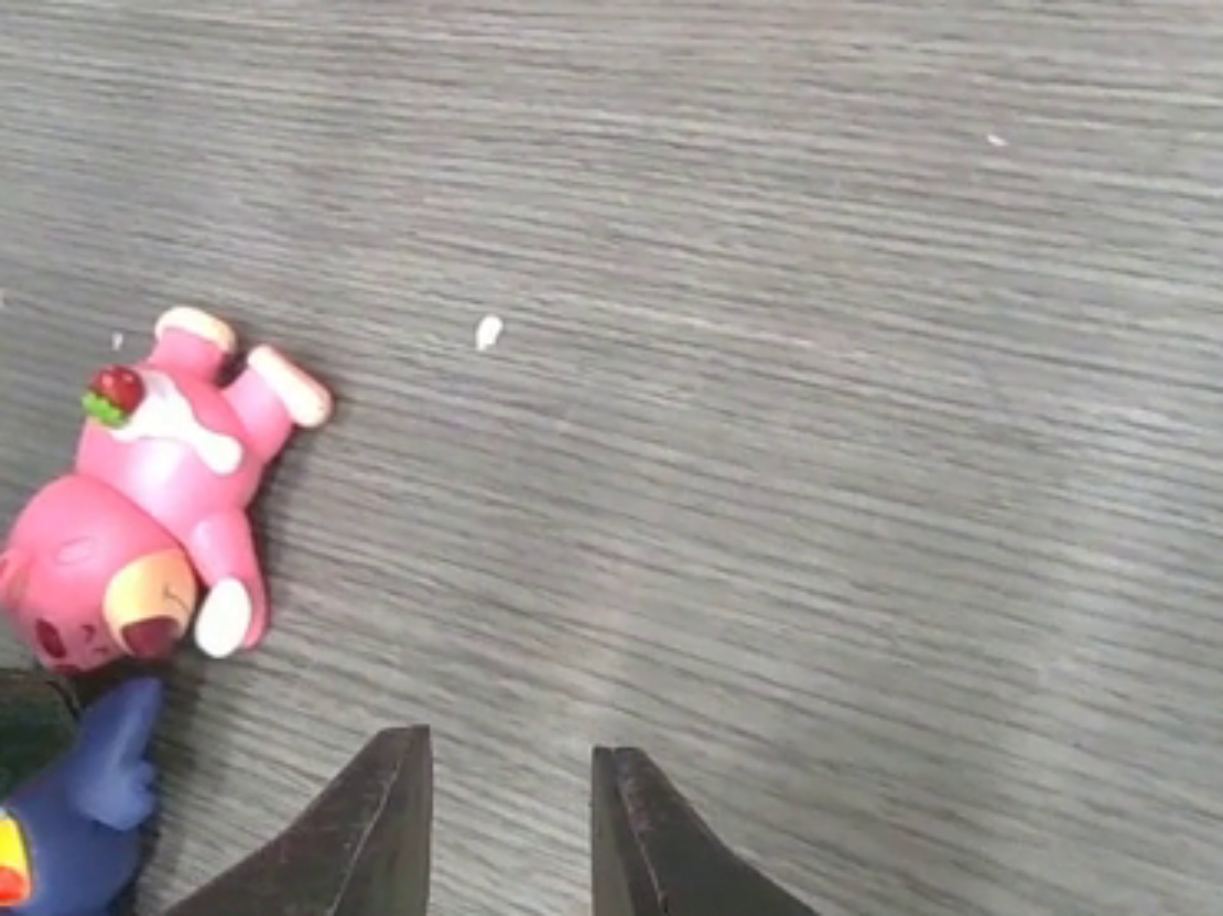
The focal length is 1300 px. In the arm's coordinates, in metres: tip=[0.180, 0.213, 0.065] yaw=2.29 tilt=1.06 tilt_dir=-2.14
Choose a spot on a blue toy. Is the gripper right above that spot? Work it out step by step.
Blue toy: pixel (41, 868)
Where the gripper would land: (663, 777)
Offset right in the image ≈ -0.094 m
Offset up in the image ≈ -0.016 m
Image right, in the arm's axes = (cos(yaw), sin(yaw)) = (cos(2.29), sin(2.29)) = (-0.659, 0.752)
Image up, in the arm's axes = (-sin(yaw), cos(yaw)) = (-0.752, -0.659)
Move = offset right × image right + offset up × image up = -0.094 × (-0.659, 0.752) + (-0.016) × (-0.752, -0.659) = (0.074, -0.060) m
New position = tip + move = (0.180, 0.213) + (0.074, -0.060) = (0.254, 0.153) m
Length of the move = √(0.074² + (-0.060)²) = 0.095 m
Lined up (within 0.02 m)? 0.095 ≥ 0.02, so no
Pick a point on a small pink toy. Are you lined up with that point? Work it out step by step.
Small pink toy: pixel (114, 547)
Where the gripper would land: (663, 777)
Offset right in the image ≈ -0.075 m
Offset up in the image ≈ 0.034 m
Image right, in the arm's axes = (cos(yaw), sin(yaw)) = (cos(2.29), sin(2.29)) = (-0.659, 0.752)
Image up, in the arm's axes = (-sin(yaw), cos(yaw)) = (-0.752, -0.659)
Move = offset right × image right + offset up × image up = -0.075 × (-0.659, 0.752) + 0.034 × (-0.752, -0.659) = (0.024, -0.079) m
New position = tip + move = (0.180, 0.213) + (0.024, -0.079) = (0.204, 0.134) m
Length of the move = √(0.024² + (-0.079)²) = 0.083 m
Lined up (within 0.02 m)? 0.083 ≥ 0.02, so no
